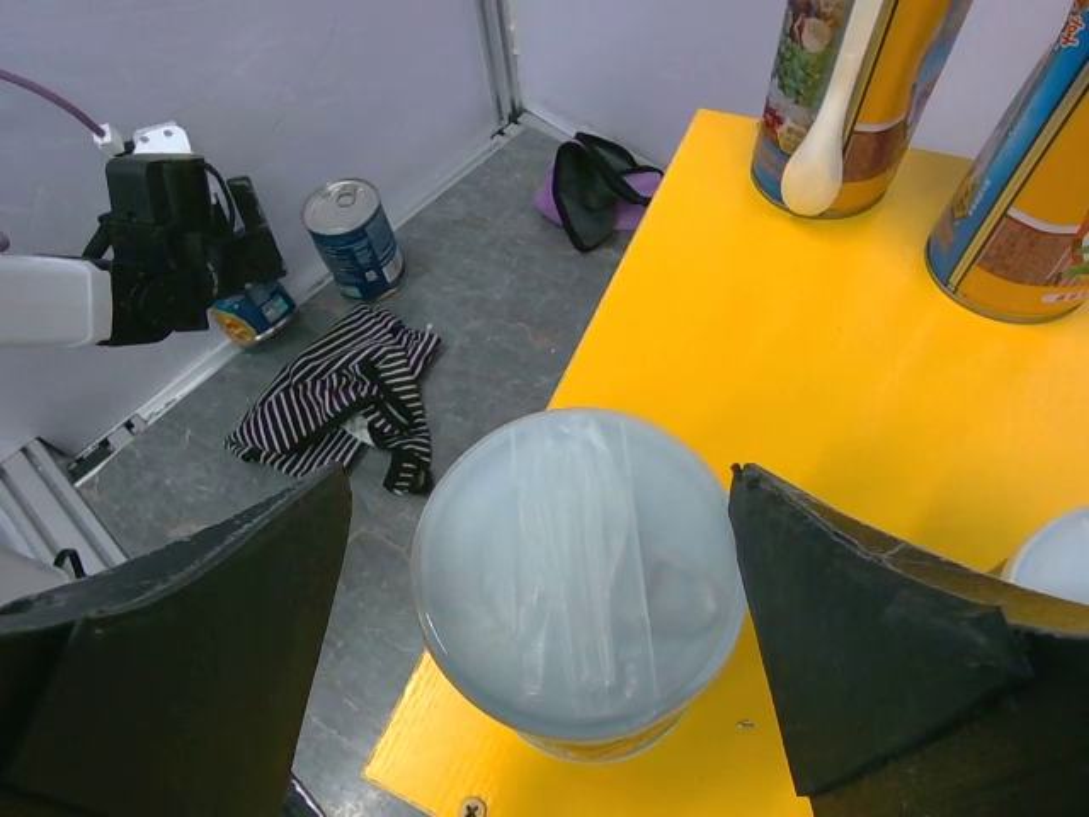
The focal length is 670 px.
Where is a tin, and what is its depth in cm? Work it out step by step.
Pixel: (346, 220)
Edge pixels: (331, 182), (377, 299)
Apparent size = sqrt((377 - 331)^2 + (299 - 182)^2) = 126 px
Physical size ≈ 13.3 cm
Distance from the camera = focal length * physical size / apparent size = 670 * 13.3 / 126 = 70.7 cm
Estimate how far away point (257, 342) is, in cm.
75.4
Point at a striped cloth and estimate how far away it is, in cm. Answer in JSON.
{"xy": [353, 378], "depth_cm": 66.6}
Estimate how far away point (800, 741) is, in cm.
10.9
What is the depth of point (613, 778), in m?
0.199
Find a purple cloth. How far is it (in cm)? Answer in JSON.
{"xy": [625, 211], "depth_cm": 77.6}
